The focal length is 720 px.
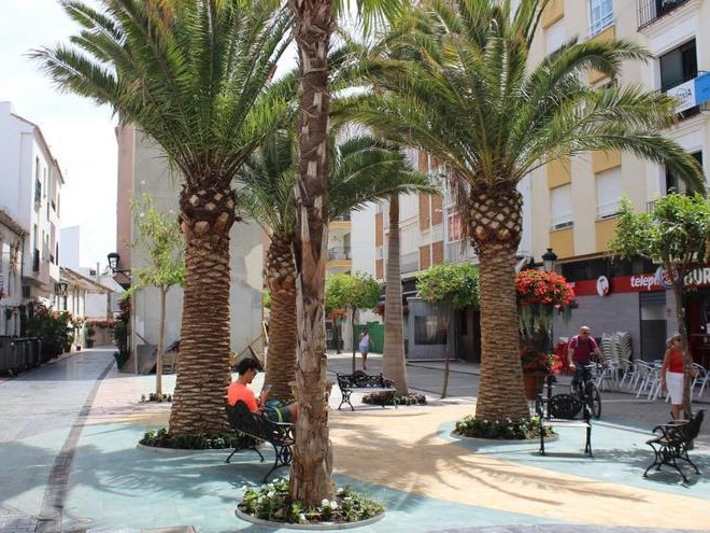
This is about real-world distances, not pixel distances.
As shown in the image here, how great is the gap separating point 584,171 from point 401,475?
1902 cm

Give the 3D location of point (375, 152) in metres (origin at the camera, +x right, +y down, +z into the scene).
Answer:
(0.43, -2.36, 15.01)

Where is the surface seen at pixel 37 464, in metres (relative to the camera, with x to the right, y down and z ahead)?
(-3.94, 2.46, 8.76)

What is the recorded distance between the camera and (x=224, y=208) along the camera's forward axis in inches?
395

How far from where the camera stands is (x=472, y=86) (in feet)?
36.0

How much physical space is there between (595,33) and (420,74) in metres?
15.7

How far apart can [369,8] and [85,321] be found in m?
52.5

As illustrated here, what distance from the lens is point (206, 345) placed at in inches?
383

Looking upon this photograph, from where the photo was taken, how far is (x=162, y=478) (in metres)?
7.78

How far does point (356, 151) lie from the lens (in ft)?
50.3

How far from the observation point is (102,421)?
41.7ft

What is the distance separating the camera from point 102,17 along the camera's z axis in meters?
10.5

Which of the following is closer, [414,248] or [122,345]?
[122,345]

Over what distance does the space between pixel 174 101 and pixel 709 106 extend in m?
15.5

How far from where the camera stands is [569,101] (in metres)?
11.5

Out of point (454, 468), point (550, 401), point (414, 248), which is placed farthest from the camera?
point (414, 248)

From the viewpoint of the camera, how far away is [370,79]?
1150 centimetres

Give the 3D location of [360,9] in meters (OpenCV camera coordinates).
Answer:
(0.06, -2.65, 7.47)

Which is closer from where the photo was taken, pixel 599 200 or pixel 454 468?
pixel 454 468

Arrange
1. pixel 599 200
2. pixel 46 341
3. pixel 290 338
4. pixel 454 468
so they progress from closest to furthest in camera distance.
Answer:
pixel 454 468 → pixel 290 338 → pixel 599 200 → pixel 46 341

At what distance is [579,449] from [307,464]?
5.33 metres

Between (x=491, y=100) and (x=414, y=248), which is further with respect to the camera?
(x=414, y=248)

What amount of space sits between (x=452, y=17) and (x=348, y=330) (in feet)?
144
